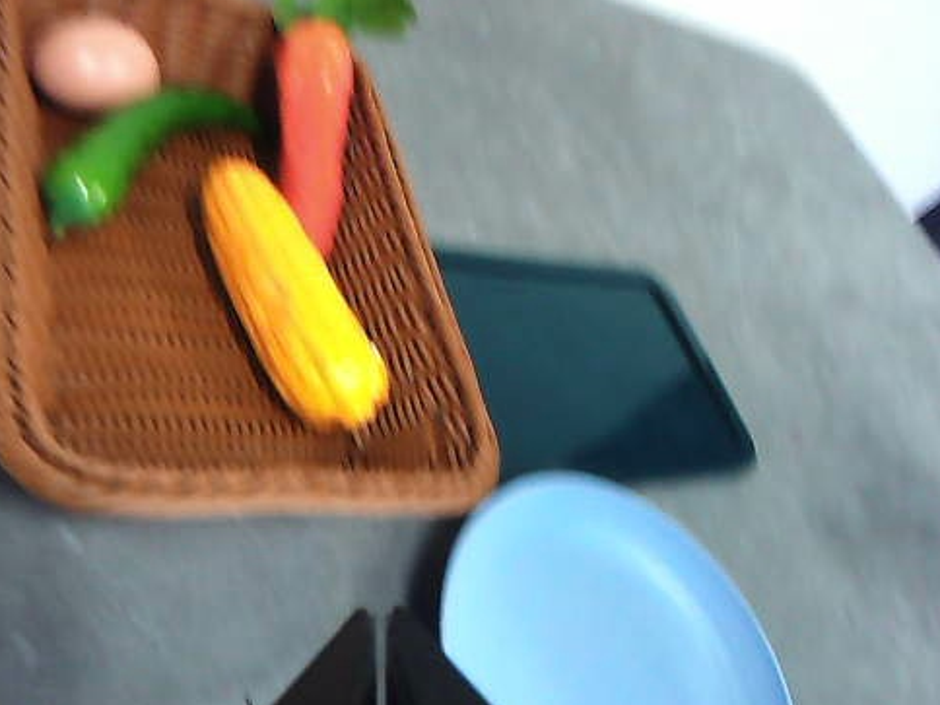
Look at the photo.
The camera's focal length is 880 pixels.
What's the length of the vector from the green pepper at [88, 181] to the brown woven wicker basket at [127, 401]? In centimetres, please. Roughly 9.3 centimetres in a straight line.
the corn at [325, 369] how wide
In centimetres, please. It's about 4.2 centimetres across.
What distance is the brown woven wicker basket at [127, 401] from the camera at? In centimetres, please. I'd estimate 35.4 centimetres.
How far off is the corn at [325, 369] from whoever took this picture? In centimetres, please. It's roughly 36.0 centimetres from the lens.
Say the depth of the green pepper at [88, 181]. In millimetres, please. 364 millimetres or so.
